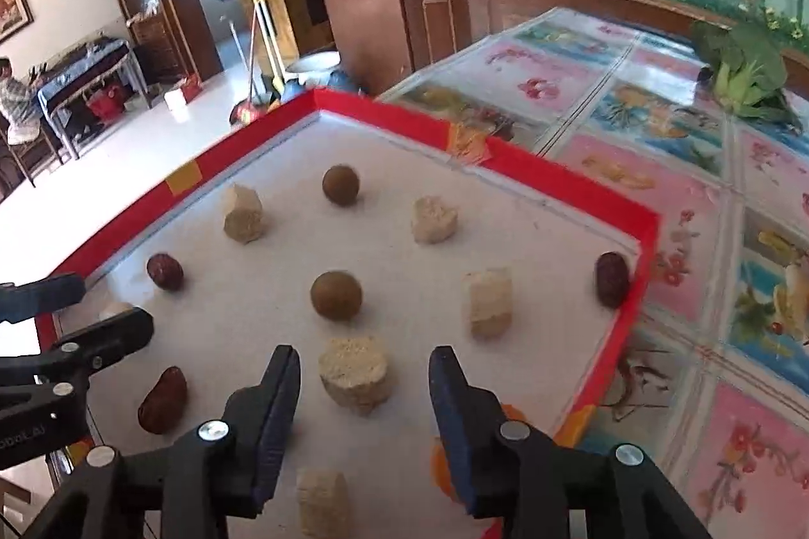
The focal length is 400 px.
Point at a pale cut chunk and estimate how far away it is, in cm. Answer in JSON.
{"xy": [355, 376], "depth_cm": 13.6}
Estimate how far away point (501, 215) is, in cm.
20.1
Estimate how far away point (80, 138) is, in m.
2.85
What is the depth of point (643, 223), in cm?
16.0
